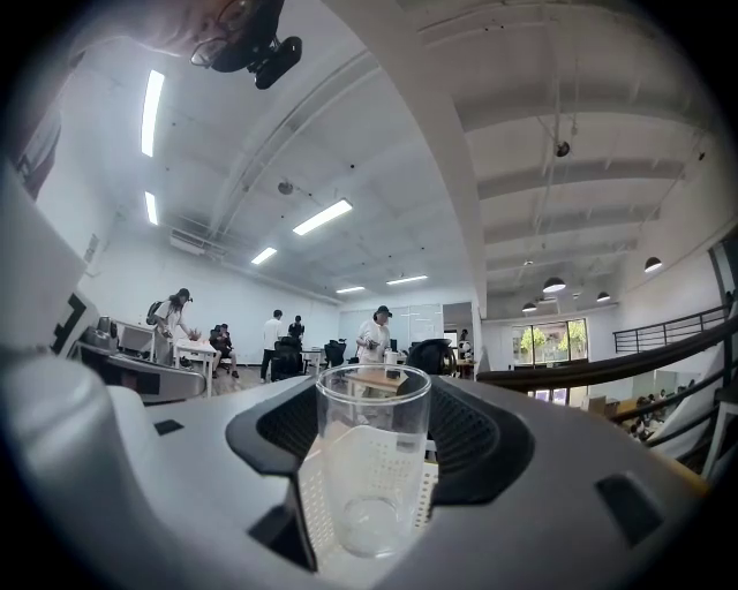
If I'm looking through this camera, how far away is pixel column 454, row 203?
1.18 m
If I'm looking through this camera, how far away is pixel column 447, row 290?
5.22 m
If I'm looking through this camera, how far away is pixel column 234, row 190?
2.32 m
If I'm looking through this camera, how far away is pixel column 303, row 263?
5.95 m
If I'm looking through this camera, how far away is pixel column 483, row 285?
2.88 m
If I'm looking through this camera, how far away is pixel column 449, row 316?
5.05 m
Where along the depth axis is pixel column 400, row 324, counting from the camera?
5.70 m
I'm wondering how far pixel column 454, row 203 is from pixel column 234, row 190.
3.43 m
